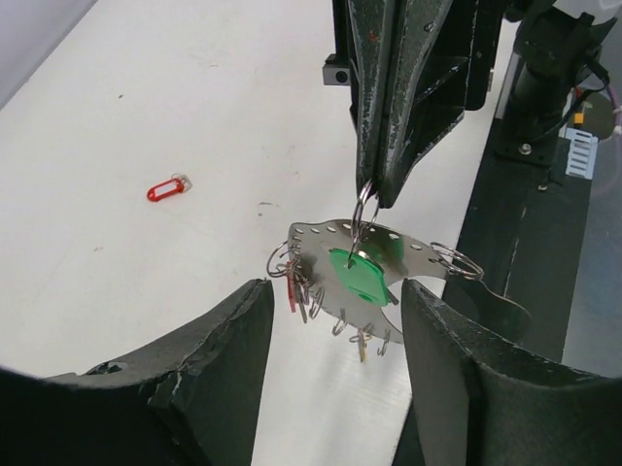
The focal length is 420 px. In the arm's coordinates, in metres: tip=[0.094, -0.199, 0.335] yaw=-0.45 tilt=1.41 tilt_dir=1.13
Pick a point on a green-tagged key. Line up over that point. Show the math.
Green-tagged key: pixel (361, 277)
Spot straight below the gripper: (356, 413)
Error right in the picture ~ 0.008 m
Error up in the picture ~ 0.011 m
Picture right, in the arm's axes = (cos(yaw), sin(yaw)) = (cos(-0.45), sin(-0.45)) = (0.900, -0.435)
Picture up, in the arm's axes = (-sin(yaw), cos(yaw)) = (0.435, 0.900)
Move = error right * picture right + error up * picture up = 0.008 * (0.900, -0.435) + 0.011 * (0.435, 0.900) = (0.012, 0.006) m
New position = tip + move = (0.094, -0.199) + (0.012, 0.006) = (0.106, -0.193) m
Length of the move = sqrt(0.012**2 + 0.006**2) = 0.013 m
Lined up before the move (within 0.02 m)? 0.013 < 0.02, so yes
